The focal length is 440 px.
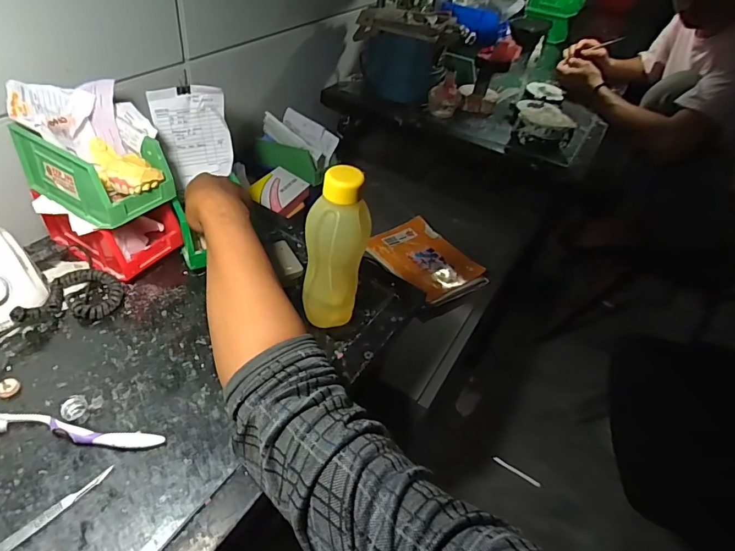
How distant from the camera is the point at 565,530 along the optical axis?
1.116 m

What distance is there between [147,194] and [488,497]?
114.3 centimetres

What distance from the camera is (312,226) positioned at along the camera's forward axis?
467 mm

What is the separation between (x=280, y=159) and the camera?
0.901m

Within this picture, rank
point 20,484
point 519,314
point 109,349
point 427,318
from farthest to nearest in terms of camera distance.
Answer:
point 519,314, point 427,318, point 109,349, point 20,484

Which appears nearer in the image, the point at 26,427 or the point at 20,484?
the point at 20,484

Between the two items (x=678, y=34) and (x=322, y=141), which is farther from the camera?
(x=678, y=34)

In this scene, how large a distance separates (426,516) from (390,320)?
306 mm

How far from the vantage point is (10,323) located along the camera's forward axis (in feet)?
1.526

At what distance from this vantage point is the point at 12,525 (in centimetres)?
34.6

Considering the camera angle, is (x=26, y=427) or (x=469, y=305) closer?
(x=26, y=427)

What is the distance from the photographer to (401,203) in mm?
1077

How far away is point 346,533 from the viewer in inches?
12.37

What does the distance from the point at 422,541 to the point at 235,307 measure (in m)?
0.264

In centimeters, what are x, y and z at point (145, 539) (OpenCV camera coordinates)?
(-19.3, 22.9, 36.0)

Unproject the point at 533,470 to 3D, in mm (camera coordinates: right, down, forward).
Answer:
(431, 517, 1215)

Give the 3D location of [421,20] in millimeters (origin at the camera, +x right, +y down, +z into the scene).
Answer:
(116, -578, 1010)

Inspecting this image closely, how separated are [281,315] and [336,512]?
0.607ft

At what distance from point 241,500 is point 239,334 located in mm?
155

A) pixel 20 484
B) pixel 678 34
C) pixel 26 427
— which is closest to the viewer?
pixel 20 484

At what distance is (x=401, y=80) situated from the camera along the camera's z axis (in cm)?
104.2

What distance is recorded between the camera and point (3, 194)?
0.537m
